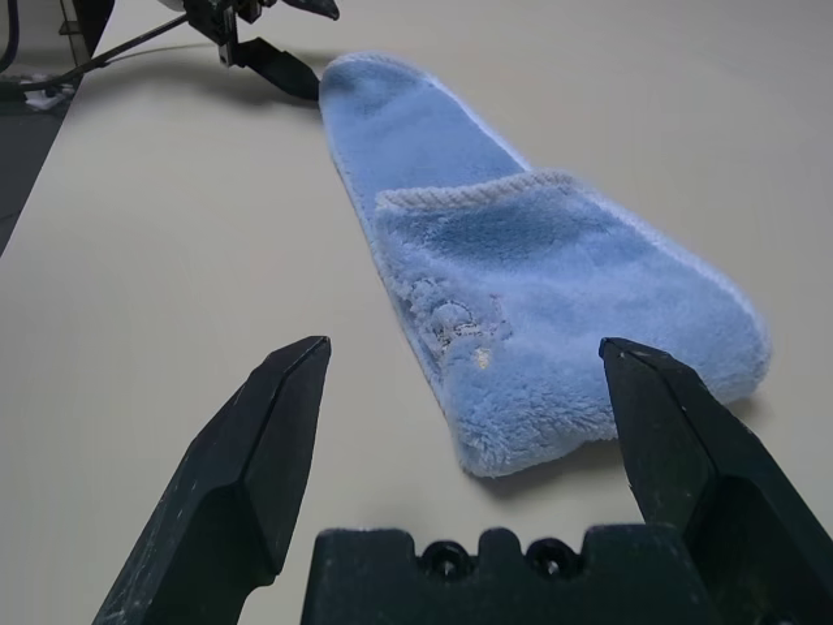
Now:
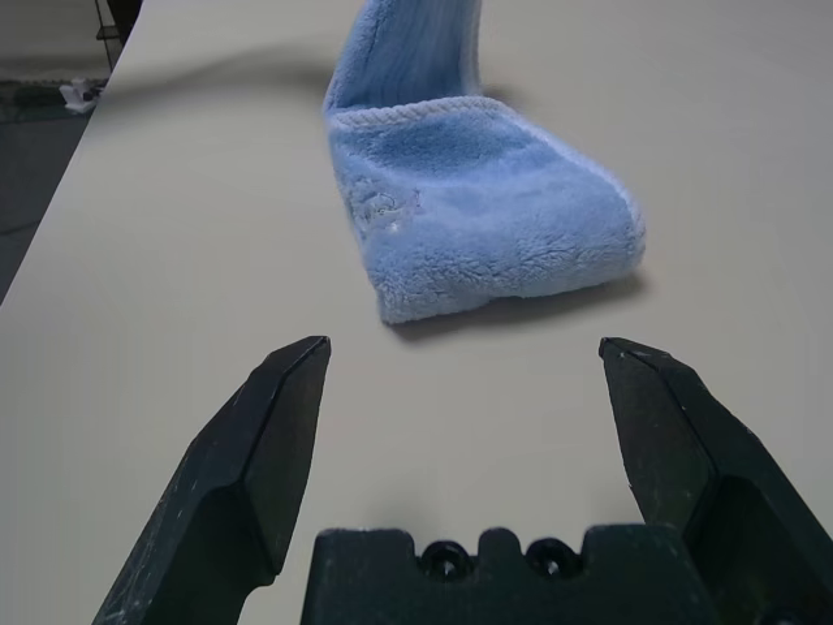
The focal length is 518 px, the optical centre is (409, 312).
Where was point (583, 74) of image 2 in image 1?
[617, 112]
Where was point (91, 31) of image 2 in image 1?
[53, 26]
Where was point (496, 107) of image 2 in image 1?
[569, 180]
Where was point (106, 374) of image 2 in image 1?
[117, 565]
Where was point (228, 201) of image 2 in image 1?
[248, 285]
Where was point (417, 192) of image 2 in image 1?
[494, 297]
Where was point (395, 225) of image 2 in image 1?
[482, 355]
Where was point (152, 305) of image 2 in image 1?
[170, 448]
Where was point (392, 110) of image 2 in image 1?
[456, 191]
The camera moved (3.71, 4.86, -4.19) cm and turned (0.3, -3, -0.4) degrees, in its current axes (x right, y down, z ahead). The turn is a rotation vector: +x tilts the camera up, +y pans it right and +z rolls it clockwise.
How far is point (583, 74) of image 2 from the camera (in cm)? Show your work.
In image 1: (617, 112)
Lens distortion: small
With the camera's turn undone = (617, 112) rotated by (-0.3, 3, 0.4) degrees = (650, 112)
Parallax in x = 650 - 583 = 67 px
Pixels from centre = 650 - 409 = 241 px
Depth = (focal length · move right - pixels from centre · move ahead) / parallax = (518 · 3.71 - 241 · (-4.19)) / 67 = (1921.78 - (-1009.79)) / 67 = 2931.57 / 67 = 43.8 cm
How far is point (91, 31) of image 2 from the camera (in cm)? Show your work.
In image 1: (53, 26)
Lens distortion: small
With the camera's turn undone = (53, 26) rotated by (-0.3, 3, 0.4) degrees = (94, 37)
Parallax in y = 37 - 31 = 6 px, too small to triangulate
Depth by eye ≈ 223.9 cm
